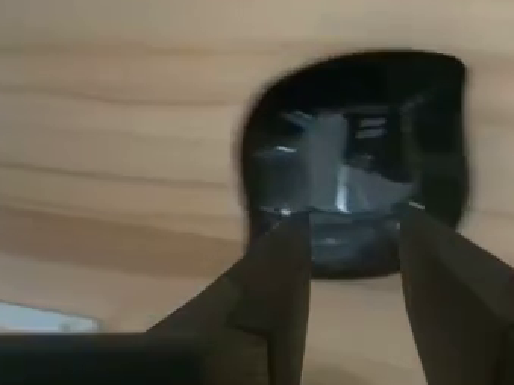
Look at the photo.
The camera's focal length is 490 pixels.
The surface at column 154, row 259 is zero inches above the table.
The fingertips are four inches off the table.
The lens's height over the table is eight inches.
